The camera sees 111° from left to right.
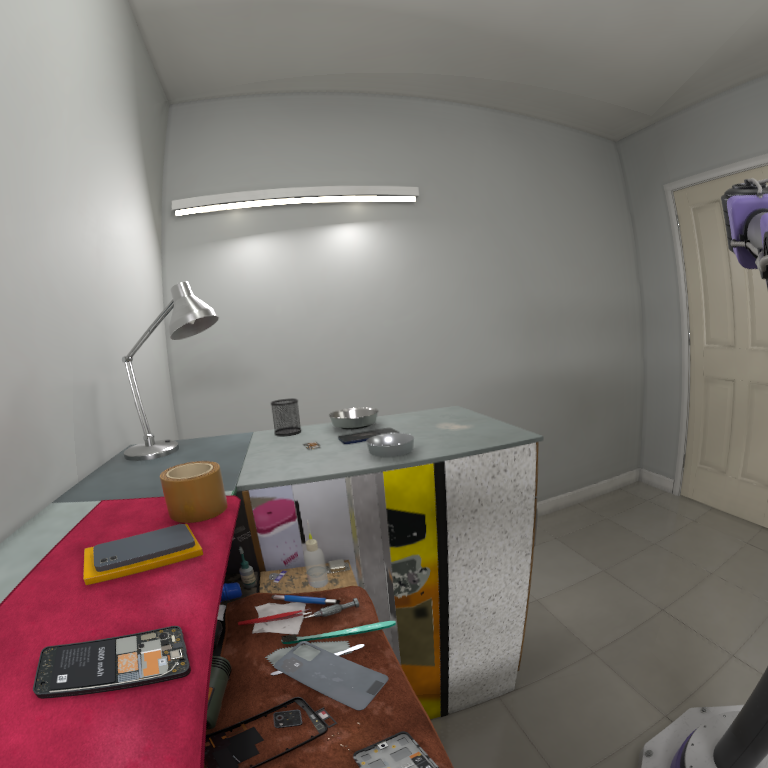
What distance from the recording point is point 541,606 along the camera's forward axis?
1410mm

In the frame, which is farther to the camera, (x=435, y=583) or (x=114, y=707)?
(x=435, y=583)

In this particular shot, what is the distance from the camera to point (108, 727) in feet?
0.54

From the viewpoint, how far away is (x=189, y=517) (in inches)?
21.57

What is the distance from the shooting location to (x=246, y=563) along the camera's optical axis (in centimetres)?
68.8

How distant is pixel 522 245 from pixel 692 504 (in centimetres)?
196.4

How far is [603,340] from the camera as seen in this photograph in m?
2.24

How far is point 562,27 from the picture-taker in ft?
3.62

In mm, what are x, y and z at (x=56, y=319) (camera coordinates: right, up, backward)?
(-773, 152, -703)

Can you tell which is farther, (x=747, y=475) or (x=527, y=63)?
(x=747, y=475)

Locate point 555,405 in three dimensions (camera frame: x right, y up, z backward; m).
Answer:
(1.010, -0.127, -2.185)

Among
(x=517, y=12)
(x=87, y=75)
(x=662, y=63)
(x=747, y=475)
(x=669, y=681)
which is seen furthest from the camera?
(x=747, y=475)

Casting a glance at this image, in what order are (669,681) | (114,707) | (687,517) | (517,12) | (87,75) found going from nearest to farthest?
(114,707) → (87,75) → (669,681) → (517,12) → (687,517)

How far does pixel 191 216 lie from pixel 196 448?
1.19 m

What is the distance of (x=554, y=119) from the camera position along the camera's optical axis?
6.477 ft

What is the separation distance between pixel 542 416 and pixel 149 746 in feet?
7.49

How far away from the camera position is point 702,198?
5.360 ft

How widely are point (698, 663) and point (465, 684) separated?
2.858ft

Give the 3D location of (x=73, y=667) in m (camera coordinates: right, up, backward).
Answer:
(-0.278, -0.253, -0.210)

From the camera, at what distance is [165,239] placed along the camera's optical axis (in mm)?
1581

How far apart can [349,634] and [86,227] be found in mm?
1185

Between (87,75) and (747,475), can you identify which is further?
(747,475)

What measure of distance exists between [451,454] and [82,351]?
3.187 ft
